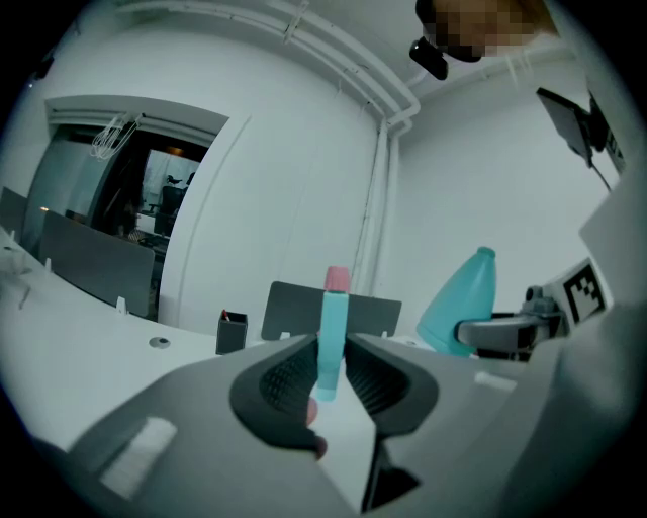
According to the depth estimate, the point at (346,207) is 101.0 cm from the camera.
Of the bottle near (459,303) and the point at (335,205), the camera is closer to the bottle near (459,303).
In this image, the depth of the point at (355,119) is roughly 106.3 cm.
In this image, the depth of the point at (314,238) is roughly 88.8 cm.
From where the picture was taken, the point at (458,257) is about 74.7 cm away.
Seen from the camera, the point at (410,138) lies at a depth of 127.1 cm.
